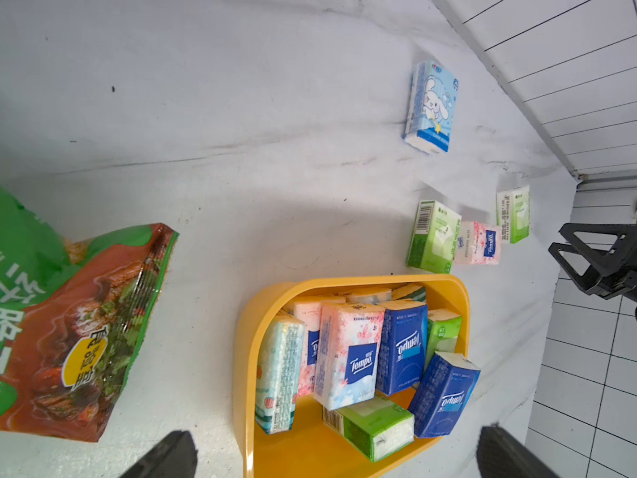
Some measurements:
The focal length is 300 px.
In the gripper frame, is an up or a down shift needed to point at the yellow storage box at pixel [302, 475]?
For pointing at the yellow storage box at pixel [302, 475], the required vertical shift in the gripper's frame is down.
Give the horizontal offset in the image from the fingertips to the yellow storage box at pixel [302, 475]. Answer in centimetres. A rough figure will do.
For the yellow storage box at pixel [302, 475]: 2 centimetres left.
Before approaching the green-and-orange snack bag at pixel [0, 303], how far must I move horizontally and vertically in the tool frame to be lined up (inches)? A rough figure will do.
The sideways and vertical offset from the gripper's axis to the green-and-orange snack bag at pixel [0, 303] is 5 inches left and 1 inch up.
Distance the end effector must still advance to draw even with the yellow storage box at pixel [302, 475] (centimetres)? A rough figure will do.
9 centimetres more.
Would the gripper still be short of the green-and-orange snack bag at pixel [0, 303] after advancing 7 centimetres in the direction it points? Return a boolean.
false
